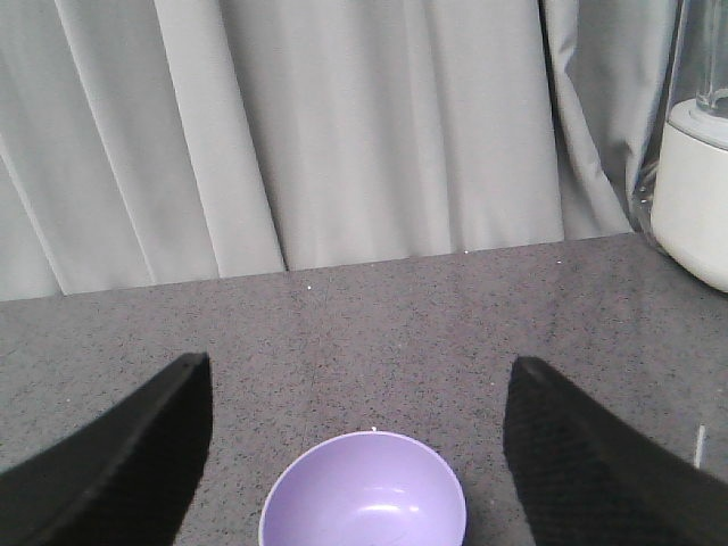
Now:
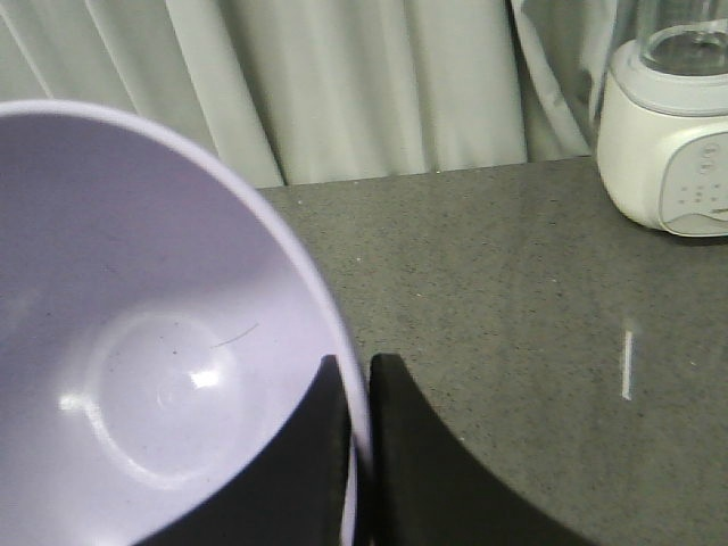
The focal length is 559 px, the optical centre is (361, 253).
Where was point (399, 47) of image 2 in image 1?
[430, 112]
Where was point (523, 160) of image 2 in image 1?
[560, 239]
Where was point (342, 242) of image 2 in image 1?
[374, 328]
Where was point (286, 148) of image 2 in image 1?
[290, 228]
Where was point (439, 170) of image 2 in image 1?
[466, 250]
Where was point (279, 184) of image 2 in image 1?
[280, 269]
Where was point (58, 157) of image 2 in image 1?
out of view
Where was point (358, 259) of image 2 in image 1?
[400, 346]
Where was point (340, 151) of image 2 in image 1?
[354, 231]
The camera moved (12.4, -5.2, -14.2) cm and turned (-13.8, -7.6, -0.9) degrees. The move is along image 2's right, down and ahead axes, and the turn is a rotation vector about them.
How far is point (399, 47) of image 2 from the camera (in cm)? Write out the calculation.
Same point in image 1: (430, 112)
Lens distortion: small
With the camera's turn undone = (430, 112) rotated by (13.8, 7.6, 0.9) degrees = (522, -48)
Parallax in x = 522 − 399 = 123 px
Pixels from centre = 522 − 361 = 161 px
Depth = (focal length × move right − pixels from centre × move ahead) / parallax = (559 × 12.4 − 161 × (-14.2)) / 123 = (6931.6 − (-2286.2)) / 123 = 9217.8 / 123 = 74.9 cm
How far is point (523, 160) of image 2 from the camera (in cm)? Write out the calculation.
Same point in image 1: (560, 239)
Lens distortion: small
With the camera's turn undone = (560, 239) rotated by (13.8, 7.6, 0.9) degrees = (659, 100)
Parallax in x = 659 − 523 = 136 px
Pixels from centre = 659 − 361 = 298 px
Depth = (focal length × move right − pixels from centre × move ahead) / parallax = (559 × 12.4 − 298 × (-14.2)) / 136 = (6931.6 − (-4231.6)) / 136 = 11163.2 / 136 = 82.1 cm
